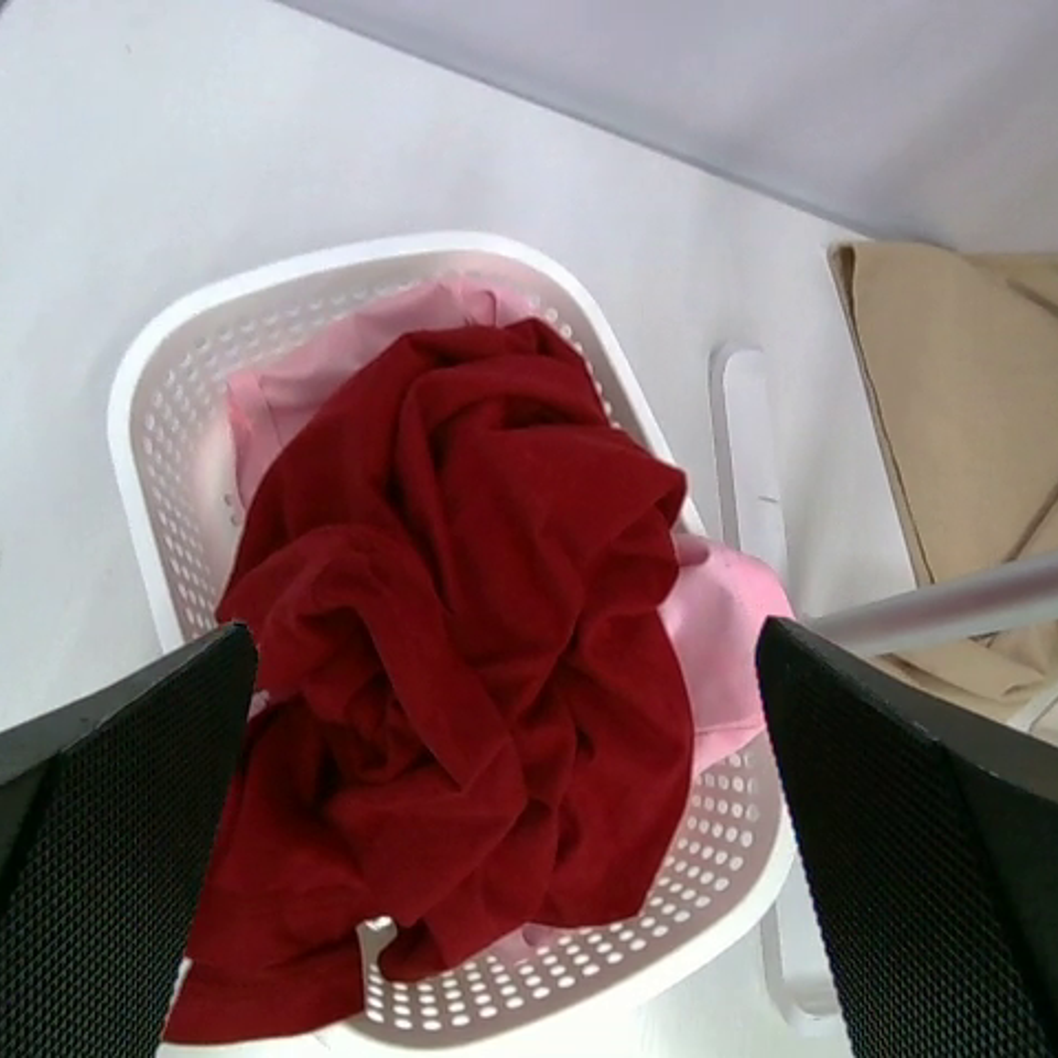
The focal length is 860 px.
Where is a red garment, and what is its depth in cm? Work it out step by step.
Location: (463, 640)
Edges: (419, 977), (499, 330)
Size in the image = √((499 − 419)² + (977 − 330)²) = 652 px
True size ≈ 28.0 cm
Depth = focal length × true size / size in the image = 860 × 28.0 / 652 = 36.9 cm
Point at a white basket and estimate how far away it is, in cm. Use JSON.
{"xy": [164, 375], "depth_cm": 39.4}
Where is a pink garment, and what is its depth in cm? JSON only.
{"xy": [318, 375], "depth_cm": 45.0}
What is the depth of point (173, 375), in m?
0.40
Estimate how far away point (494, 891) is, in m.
0.35
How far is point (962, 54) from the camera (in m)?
0.47
